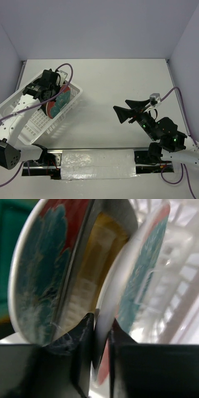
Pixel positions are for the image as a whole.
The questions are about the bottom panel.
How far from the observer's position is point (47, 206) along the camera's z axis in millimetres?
133

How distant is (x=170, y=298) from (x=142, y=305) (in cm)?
5.2

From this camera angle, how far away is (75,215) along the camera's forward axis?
0.180 meters

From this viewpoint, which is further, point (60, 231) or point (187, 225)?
point (187, 225)

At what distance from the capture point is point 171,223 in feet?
0.865

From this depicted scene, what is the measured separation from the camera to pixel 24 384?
3.0 cm

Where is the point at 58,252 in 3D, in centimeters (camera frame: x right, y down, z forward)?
(-4.6, -5.2, 18.8)

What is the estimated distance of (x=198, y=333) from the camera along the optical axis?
294 millimetres

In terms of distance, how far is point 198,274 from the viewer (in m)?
0.175

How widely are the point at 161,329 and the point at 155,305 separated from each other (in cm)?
5.1

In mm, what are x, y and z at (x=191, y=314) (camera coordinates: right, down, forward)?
(94, 16, 161)

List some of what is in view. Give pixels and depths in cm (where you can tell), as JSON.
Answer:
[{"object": "mustard-yellow square plate", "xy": [96, 253]}, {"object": "teal-green square plate", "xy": [4, 249], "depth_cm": 18.8}]

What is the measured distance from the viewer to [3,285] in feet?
0.672

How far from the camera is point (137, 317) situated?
32.2 cm

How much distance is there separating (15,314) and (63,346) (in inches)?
3.35

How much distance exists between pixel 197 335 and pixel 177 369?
319mm

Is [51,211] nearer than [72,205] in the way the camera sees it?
Yes

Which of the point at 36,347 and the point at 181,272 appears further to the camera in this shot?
the point at 181,272
